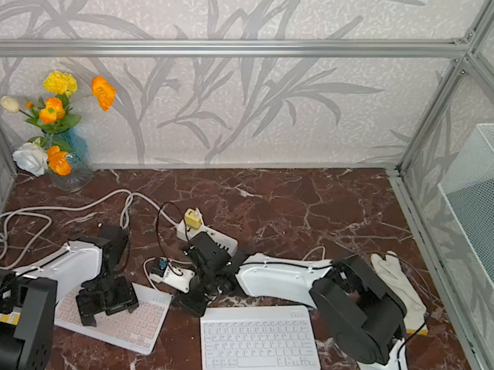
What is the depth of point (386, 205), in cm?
114.5
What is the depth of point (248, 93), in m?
1.091
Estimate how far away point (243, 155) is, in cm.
125.1
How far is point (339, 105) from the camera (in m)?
1.120
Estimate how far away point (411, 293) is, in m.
0.958
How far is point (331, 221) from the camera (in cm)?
110.9
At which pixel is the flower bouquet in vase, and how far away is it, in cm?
(59, 151), 90.4 cm
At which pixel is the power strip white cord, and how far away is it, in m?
(115, 191), 1.163 m
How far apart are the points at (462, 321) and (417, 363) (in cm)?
19.5
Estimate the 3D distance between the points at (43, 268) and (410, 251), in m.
0.909
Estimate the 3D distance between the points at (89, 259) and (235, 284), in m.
0.254
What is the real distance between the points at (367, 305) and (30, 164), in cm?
70.8
